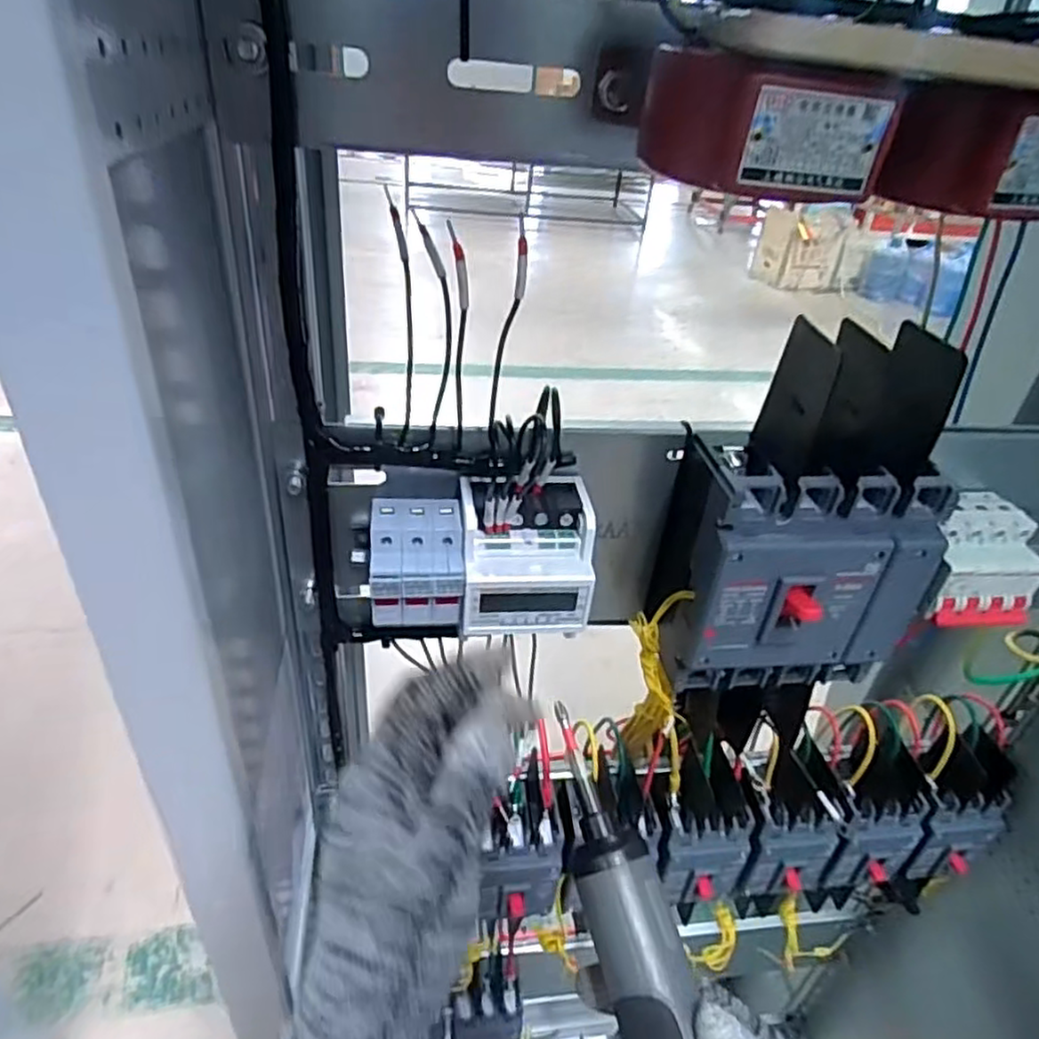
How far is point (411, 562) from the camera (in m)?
0.389
